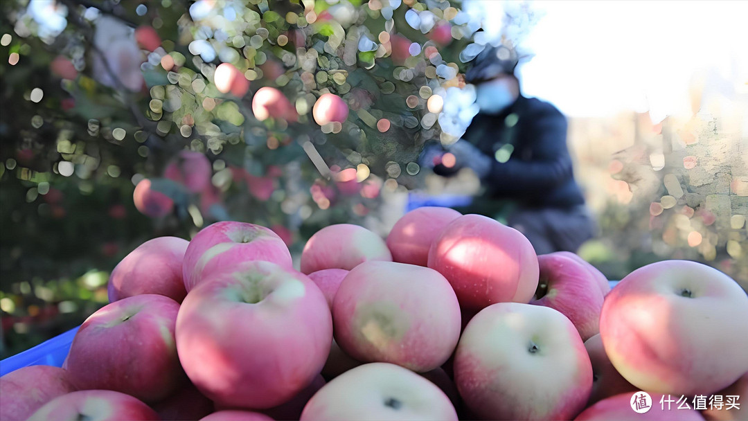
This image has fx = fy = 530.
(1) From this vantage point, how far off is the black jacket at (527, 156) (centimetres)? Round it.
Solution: Somewhere near 238 cm.
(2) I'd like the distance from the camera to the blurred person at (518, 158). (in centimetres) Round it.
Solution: Estimated at 242 cm.
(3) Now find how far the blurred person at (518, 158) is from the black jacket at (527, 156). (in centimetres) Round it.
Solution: It's about 5 cm.
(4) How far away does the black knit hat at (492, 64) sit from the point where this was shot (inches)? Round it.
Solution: Estimated at 88 in.
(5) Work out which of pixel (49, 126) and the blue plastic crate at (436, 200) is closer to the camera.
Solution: The nearer one is pixel (49, 126).
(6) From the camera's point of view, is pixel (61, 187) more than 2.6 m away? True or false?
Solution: false
